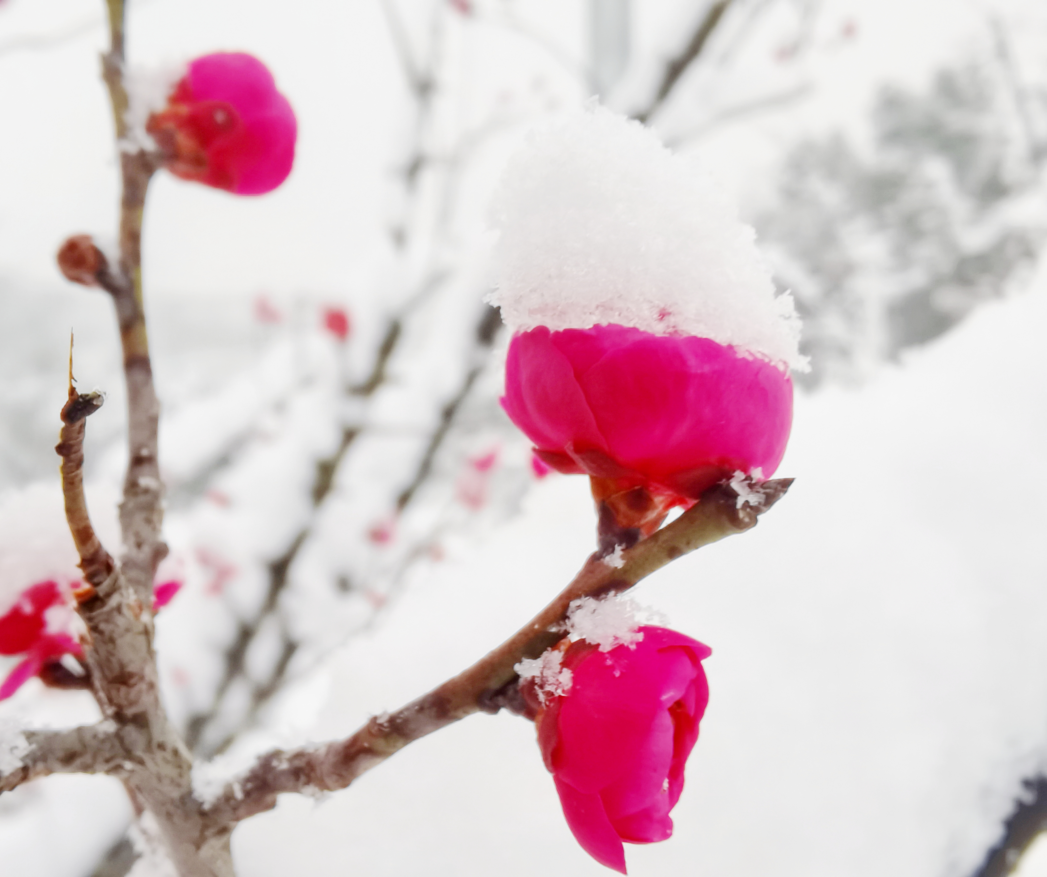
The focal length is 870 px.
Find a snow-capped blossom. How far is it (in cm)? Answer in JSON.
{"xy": [638, 319], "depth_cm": 4.8}
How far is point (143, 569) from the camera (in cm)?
6.5
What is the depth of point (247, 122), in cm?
7.1
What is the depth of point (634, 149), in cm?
5.3
